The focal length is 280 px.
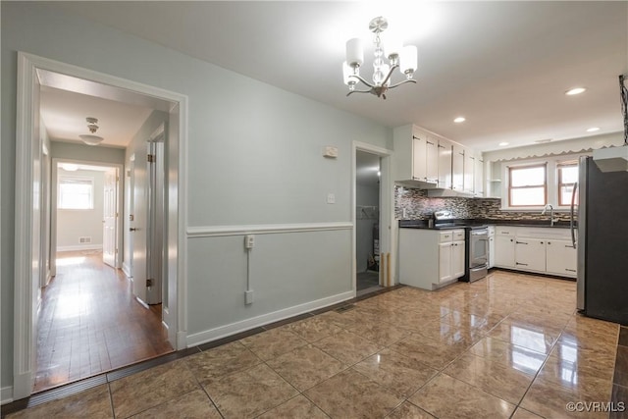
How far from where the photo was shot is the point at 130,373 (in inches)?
77.0

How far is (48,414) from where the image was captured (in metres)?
1.54

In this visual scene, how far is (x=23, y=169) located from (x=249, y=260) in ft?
5.53

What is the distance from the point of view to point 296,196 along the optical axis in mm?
3082

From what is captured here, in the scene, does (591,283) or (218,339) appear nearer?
(218,339)

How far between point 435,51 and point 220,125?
6.23 ft

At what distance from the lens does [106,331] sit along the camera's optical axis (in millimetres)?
2621

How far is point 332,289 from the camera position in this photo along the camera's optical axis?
3.42 meters

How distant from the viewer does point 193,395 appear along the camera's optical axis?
1.71 m

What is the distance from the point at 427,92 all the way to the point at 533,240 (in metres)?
3.83

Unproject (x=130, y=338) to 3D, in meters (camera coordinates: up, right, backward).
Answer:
(-1.15, -1.64, -2.49)

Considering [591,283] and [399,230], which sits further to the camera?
[399,230]

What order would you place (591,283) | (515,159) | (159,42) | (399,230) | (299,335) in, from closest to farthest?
(159,42) < (299,335) < (591,283) < (399,230) < (515,159)

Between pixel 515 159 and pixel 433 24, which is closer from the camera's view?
pixel 433 24

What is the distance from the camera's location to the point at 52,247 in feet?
15.2

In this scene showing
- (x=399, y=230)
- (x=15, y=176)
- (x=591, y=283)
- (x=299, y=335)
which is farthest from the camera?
(x=399, y=230)

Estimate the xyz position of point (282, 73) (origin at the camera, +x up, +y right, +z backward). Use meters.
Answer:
(1.28, -0.30, -2.60)

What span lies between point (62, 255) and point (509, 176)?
35.0ft

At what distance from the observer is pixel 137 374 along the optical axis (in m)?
1.94

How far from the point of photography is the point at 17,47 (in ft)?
5.48

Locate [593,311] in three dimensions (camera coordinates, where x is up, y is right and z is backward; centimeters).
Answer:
(-110, 302, -301)

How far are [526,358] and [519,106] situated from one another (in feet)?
9.23

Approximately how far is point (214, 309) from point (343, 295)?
5.45ft
